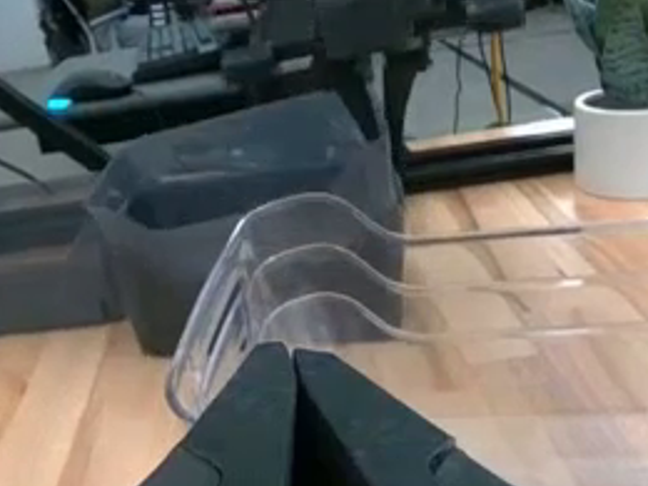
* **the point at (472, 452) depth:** 42 centimetres
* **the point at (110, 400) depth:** 50 centimetres
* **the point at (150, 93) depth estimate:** 103 centimetres
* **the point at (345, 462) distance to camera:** 8 centimetres
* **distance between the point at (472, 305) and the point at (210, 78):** 61 centimetres
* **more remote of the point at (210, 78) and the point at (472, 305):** The point at (210, 78)
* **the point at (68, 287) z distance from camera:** 58 centimetres
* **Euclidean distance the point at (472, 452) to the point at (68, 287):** 32 centimetres
